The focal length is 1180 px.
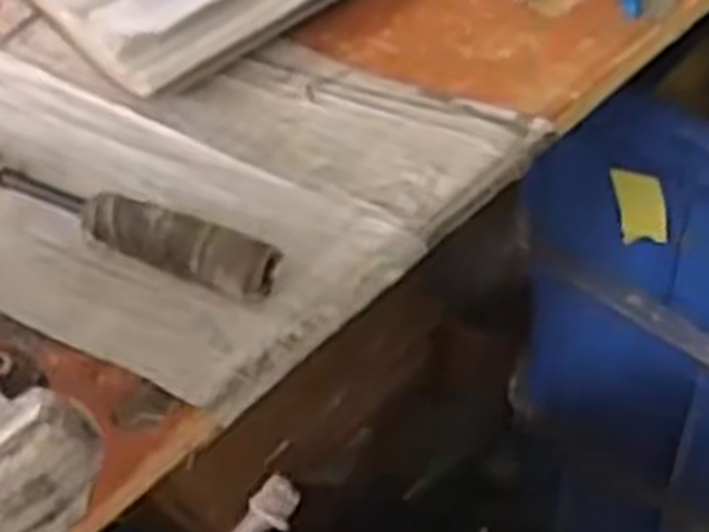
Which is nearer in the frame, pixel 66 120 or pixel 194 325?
pixel 194 325

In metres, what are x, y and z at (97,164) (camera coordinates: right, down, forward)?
(-0.116, -0.045, 0.563)

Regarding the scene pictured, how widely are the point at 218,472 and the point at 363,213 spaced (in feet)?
1.802

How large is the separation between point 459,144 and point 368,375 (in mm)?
562

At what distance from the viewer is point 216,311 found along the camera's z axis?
1.685ft

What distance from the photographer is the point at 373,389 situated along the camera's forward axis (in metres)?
1.123

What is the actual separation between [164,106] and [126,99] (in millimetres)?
18

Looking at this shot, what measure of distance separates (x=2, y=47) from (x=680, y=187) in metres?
0.392

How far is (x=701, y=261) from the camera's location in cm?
75.5

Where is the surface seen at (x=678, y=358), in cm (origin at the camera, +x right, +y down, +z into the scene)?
(23.5, 6.6, 83.6)

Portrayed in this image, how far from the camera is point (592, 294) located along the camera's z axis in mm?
862

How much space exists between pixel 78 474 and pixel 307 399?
27.93 inches

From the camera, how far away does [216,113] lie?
58.5cm

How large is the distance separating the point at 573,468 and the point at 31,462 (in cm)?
82.6

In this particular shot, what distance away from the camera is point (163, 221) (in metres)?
0.518

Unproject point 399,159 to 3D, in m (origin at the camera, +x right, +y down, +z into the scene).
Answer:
(0.022, -0.049, 0.565)

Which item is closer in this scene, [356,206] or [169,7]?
[356,206]

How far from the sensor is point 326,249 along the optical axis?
0.532m

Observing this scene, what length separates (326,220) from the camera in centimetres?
54.3

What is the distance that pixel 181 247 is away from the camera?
1.668ft
